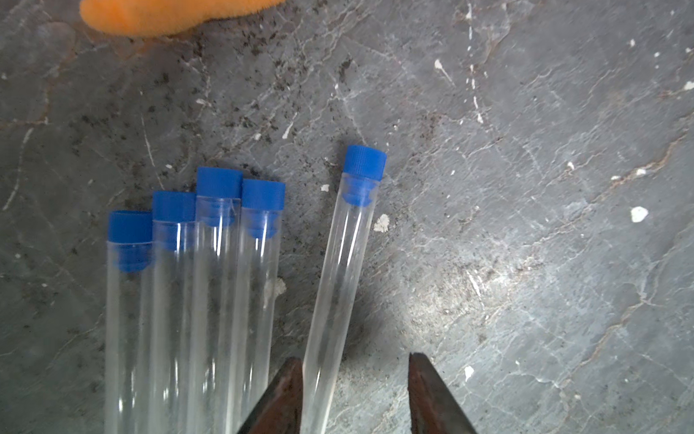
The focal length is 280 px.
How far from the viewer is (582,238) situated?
0.394 feet

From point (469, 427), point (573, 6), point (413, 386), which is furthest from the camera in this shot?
point (573, 6)

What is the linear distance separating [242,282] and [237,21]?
0.098 metres

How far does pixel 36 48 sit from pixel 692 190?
0.910 ft

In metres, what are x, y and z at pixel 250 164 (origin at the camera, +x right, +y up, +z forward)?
(-0.039, 0.020, 0.117)

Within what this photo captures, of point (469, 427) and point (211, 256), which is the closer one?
point (469, 427)

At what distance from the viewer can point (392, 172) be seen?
11.7 centimetres

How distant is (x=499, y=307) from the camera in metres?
0.122

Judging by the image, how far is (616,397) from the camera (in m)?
0.124

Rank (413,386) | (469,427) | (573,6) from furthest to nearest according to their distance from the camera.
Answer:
(573,6) → (413,386) → (469,427)

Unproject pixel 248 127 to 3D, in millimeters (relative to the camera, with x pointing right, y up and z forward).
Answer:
(-40, 34, 116)

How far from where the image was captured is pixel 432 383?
0.255ft

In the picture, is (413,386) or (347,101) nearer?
(413,386)

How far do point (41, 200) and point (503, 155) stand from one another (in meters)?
0.189

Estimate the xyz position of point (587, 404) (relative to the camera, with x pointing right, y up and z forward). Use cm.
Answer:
(10.8, -7.9, 12.4)

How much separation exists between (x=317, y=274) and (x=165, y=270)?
6.1 cm

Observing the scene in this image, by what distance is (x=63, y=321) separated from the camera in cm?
11.9

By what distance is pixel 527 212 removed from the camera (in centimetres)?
11.9

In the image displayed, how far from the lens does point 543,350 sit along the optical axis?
123 mm

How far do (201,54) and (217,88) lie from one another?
1.3 centimetres

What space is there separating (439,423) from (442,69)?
115 millimetres

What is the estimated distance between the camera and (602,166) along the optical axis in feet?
0.388
